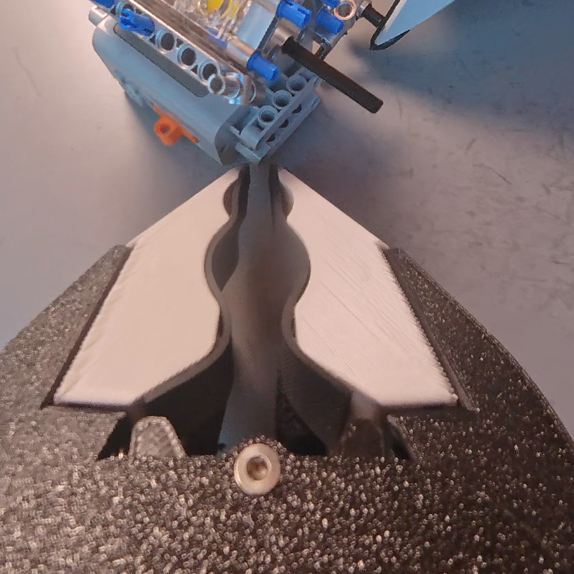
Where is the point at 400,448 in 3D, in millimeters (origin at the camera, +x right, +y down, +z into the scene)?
(17, 23, 67)

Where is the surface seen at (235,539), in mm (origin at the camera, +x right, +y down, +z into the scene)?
(-6, 28, 52)

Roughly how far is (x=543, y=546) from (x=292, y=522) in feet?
0.100

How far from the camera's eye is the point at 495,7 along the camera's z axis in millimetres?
166

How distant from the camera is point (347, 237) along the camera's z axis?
10.1 cm

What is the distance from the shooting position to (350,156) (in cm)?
16.0

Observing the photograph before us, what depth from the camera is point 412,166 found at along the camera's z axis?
160 mm

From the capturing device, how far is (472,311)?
0.510 ft

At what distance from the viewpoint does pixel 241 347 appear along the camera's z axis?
15.4 centimetres

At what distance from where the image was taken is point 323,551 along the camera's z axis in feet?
0.169

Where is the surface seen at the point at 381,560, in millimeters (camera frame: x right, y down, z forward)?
(10, 29, 51)

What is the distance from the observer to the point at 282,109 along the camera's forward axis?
130 millimetres

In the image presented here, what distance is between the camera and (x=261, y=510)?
5.4 cm
